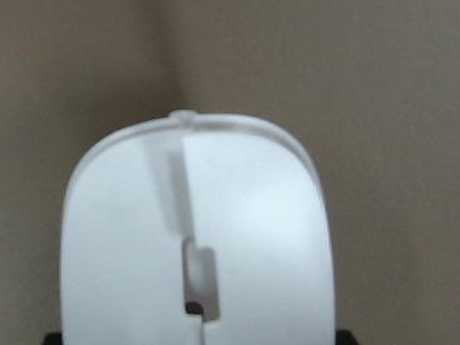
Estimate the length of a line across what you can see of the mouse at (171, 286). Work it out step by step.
Physical span ≈ 5.7 cm
Opposite edges: (60, 286), (333, 286)
Span in the image = 333 - 60 = 273 px
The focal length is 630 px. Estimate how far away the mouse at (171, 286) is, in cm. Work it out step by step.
Distance = focal length * physical span / span in the image = 630 * 5.7 / 273 = 13.2 cm
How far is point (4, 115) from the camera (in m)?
0.152
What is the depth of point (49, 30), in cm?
14.6
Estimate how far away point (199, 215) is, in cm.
12.8
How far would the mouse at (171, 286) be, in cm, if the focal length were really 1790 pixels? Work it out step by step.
Distance = focal length * physical span / span in the image = 1790 * 5.7 / 273 = 37.4 cm
